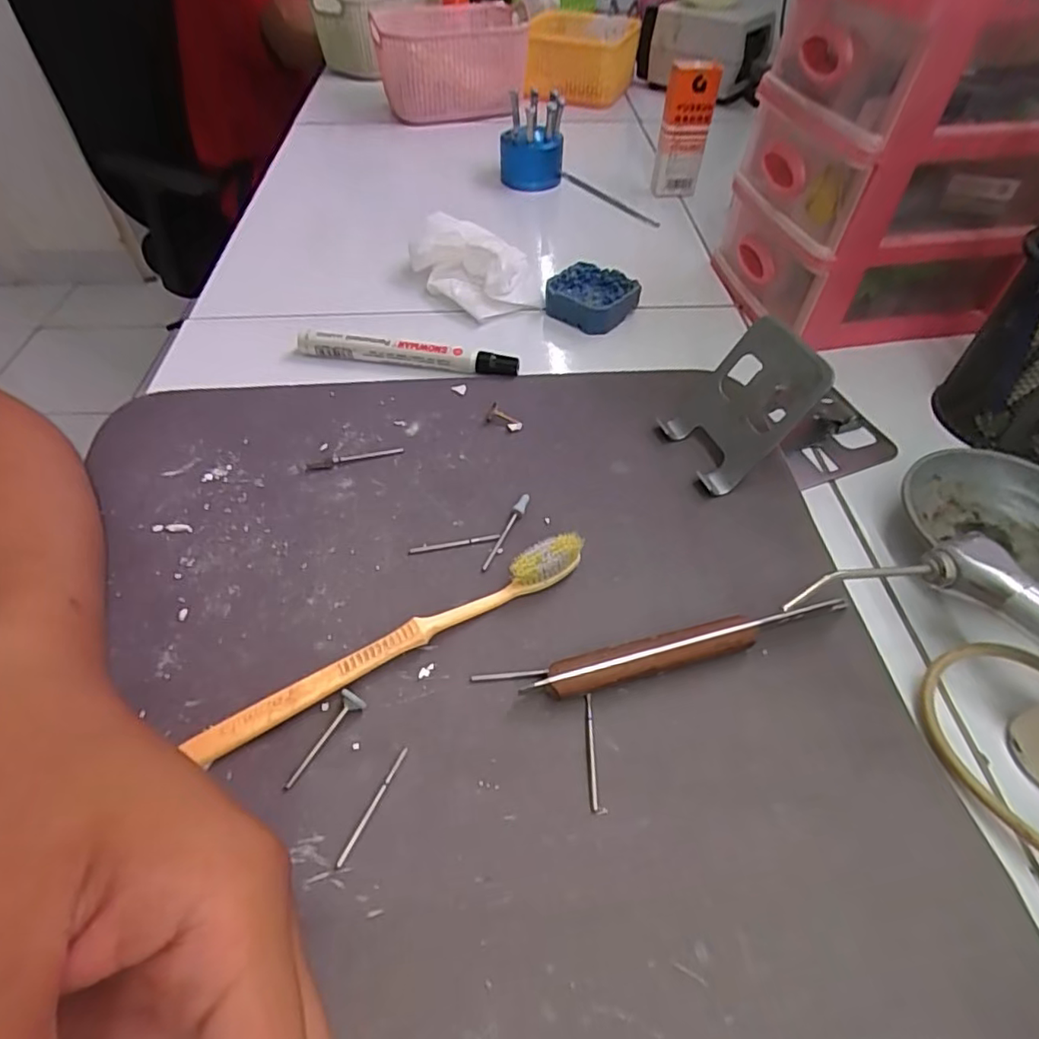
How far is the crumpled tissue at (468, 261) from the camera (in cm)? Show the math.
Opposite edges: (418, 235), (540, 308)
Physical size across the view ~ 10.6 cm
Apparent size = sqrt((540 - 418)**2 + (308 - 235)**2) = 142 px
Focal length ~ 590 px
Distance = focal length * physical size / apparent size = 590 * 10.6 / 142 = 44.0 cm
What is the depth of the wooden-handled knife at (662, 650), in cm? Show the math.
Opposite edges: (520, 691), (843, 600)
Physical size across the view ~ 14.0 cm
Apparent size = sqrt((843 - 520)**2 + (691 - 600)**2) = 336 px
Distance = focal length * physical size / apparent size = 590 * 14.0 / 336 = 24.6 cm
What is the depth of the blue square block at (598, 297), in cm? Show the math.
Opposite edges: (544, 297), (640, 297)
Physical size across the view ~ 6.9 cm
Apparent size = 640 - 544 = 96 px
Distance = focal length * physical size / apparent size = 590 * 6.9 / 96 = 42.4 cm
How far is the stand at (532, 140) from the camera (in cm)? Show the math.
Opposite edges: (532, 90), (532, 192)
Physical size across the view ~ 9.6 cm
Apparent size = 192 - 90 = 102 px
Distance = focal length * physical size / apparent size = 590 * 9.6 / 102 = 55.5 cm
